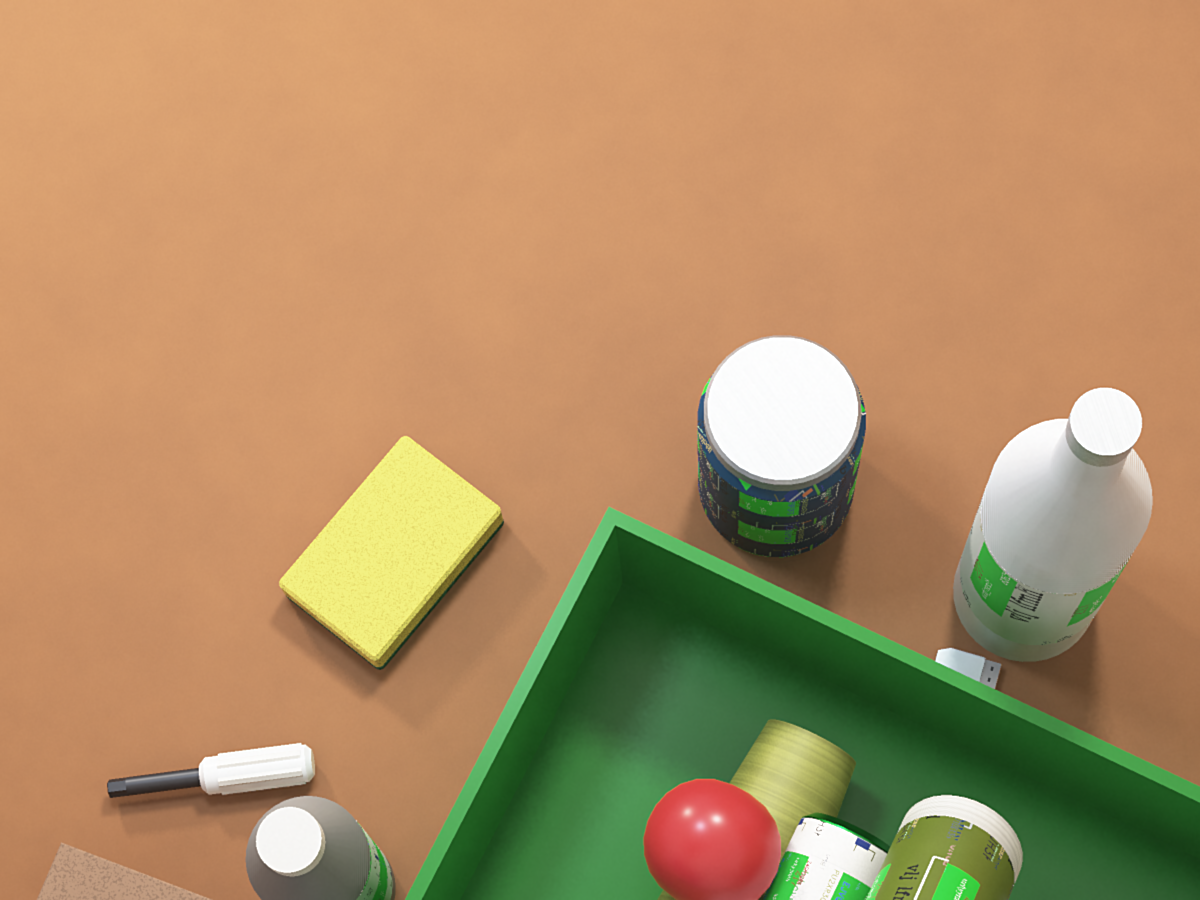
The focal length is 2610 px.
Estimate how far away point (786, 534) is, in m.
1.36
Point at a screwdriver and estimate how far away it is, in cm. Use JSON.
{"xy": [228, 773], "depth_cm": 136.4}
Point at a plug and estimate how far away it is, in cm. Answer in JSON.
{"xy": [970, 665], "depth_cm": 137.7}
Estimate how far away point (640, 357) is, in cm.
144.4
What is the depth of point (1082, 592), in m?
1.24
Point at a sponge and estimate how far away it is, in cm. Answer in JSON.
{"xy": [392, 552], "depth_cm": 138.9}
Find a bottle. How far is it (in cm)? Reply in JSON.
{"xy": [1054, 529], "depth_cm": 118.6}
